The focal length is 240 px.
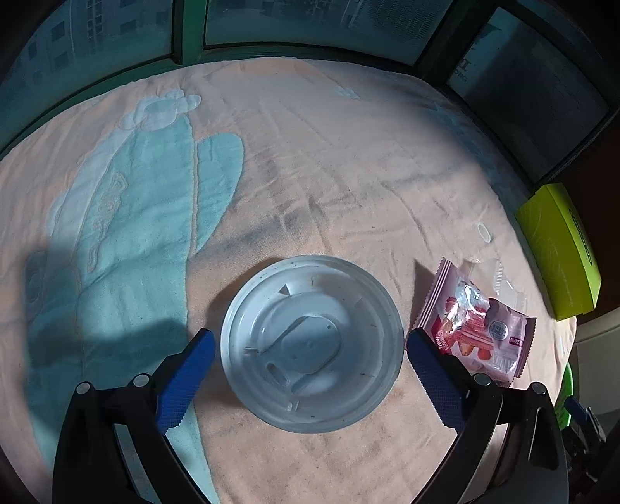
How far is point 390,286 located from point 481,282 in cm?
10.3

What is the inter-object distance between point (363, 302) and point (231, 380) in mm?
77

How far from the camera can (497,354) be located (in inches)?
5.54

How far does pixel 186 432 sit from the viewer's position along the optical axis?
9.9cm

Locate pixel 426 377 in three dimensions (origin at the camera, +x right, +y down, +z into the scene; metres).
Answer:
(0.050, 0.048, 0.085)

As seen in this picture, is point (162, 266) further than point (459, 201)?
No

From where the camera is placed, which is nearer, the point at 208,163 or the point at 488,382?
the point at 488,382

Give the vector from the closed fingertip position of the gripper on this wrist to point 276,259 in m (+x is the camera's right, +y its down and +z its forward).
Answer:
(-0.021, -0.038, 0.023)

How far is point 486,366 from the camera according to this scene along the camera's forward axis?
0.136 meters

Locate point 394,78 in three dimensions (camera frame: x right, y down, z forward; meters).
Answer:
(0.186, -0.403, 0.378)

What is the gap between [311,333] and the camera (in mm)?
119

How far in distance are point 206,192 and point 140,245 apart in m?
0.063

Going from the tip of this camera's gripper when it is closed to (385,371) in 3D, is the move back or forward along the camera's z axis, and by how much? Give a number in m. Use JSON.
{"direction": "back", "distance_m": 0.025}

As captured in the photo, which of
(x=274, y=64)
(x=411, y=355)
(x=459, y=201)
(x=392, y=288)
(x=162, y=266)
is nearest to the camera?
(x=411, y=355)

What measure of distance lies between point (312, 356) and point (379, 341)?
0.034 meters

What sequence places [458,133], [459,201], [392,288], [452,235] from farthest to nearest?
[458,133] > [459,201] > [452,235] > [392,288]

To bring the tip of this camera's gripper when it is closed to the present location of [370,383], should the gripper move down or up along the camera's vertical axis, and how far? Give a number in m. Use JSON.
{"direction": "down", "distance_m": 0.024}

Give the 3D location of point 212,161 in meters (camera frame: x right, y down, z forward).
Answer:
(-0.081, -0.086, 0.176)

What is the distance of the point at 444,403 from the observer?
6.7cm

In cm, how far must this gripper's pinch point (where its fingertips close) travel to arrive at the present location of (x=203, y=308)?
6.4

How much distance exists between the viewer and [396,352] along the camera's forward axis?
10.8 cm

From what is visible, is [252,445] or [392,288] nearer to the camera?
[252,445]

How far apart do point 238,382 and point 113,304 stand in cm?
9.9

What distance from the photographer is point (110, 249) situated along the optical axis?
12.7 cm

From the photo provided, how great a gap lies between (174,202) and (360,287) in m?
0.144

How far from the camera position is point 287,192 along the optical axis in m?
0.179

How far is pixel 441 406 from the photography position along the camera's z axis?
0.222 feet
